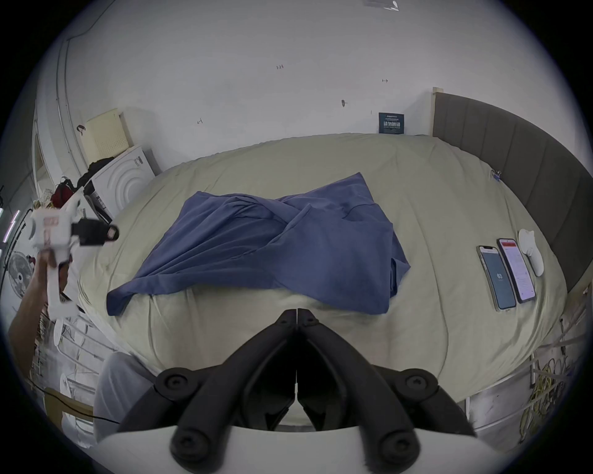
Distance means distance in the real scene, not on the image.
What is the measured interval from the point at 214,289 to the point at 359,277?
0.789 ft

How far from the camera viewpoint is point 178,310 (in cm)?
25.2

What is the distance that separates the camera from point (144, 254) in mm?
385

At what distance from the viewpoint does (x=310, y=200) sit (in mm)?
382

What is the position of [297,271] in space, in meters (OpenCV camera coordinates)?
(0.001, 0.052, 0.263)

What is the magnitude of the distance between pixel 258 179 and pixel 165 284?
41.6 cm

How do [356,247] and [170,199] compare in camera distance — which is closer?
[356,247]

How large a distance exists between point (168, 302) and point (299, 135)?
111.9cm

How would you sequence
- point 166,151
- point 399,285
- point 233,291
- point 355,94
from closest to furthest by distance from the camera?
point 399,285, point 233,291, point 355,94, point 166,151

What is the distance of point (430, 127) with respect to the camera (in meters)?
0.80

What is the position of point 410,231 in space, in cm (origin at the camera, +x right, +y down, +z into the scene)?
(22.1, -1.1, 29.7)

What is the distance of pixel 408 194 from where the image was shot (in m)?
0.37

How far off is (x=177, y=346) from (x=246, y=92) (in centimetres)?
125.8

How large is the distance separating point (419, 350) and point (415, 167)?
1.746 ft

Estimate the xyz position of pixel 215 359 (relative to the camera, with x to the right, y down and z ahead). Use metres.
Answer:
(-0.115, 0.174, 0.192)

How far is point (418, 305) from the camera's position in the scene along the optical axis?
0.20 m

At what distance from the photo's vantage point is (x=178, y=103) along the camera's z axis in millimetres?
837

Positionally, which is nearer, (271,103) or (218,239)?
(218,239)

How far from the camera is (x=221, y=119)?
957 mm

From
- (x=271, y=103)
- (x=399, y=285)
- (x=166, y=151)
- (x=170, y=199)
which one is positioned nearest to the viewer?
(x=399, y=285)

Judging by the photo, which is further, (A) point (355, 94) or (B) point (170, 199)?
(A) point (355, 94)

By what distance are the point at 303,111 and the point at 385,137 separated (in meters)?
0.52

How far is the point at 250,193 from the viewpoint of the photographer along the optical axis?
1.587 feet
